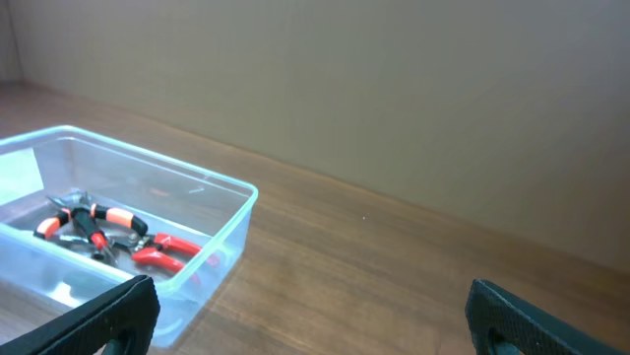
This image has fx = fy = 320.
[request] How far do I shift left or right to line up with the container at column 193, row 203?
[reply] left by 162 millimeters
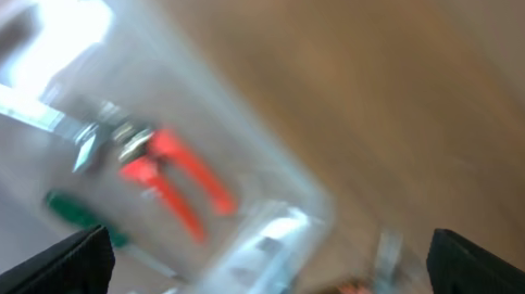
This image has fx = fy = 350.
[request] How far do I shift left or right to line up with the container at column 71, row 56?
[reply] left by 179 millimeters
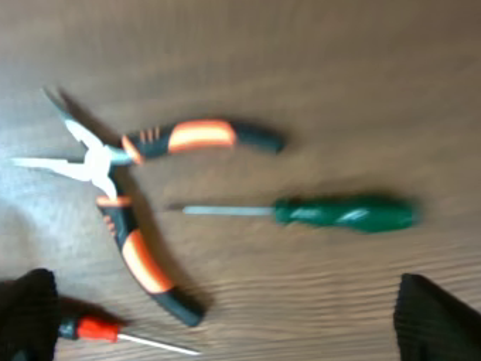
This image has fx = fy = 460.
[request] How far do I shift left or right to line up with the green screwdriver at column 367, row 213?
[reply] right by 72 millimeters
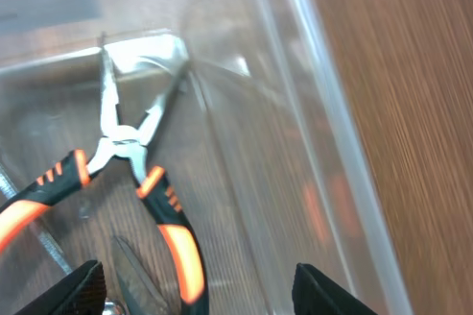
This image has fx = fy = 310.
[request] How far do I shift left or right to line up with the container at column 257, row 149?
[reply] right by 34 millimeters
